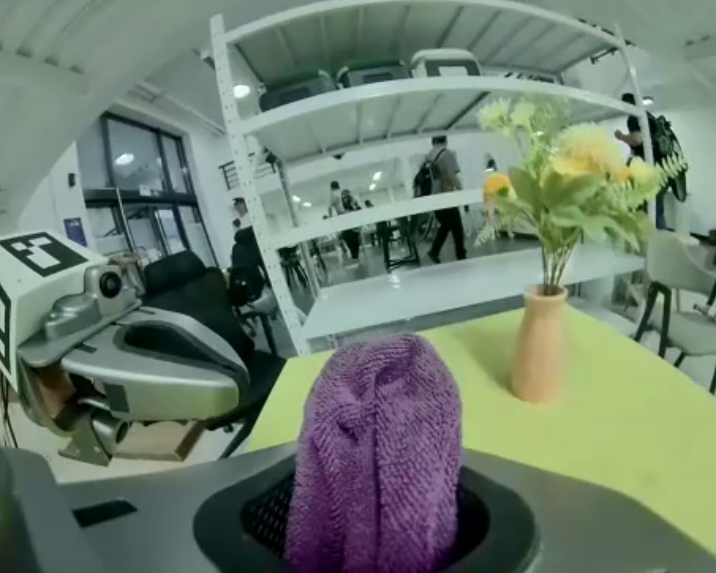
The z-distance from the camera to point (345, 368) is 8.6cm.
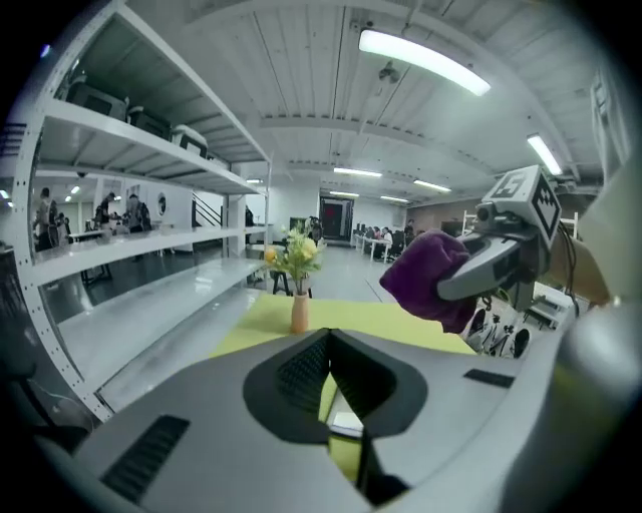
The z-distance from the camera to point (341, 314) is 59.4cm.
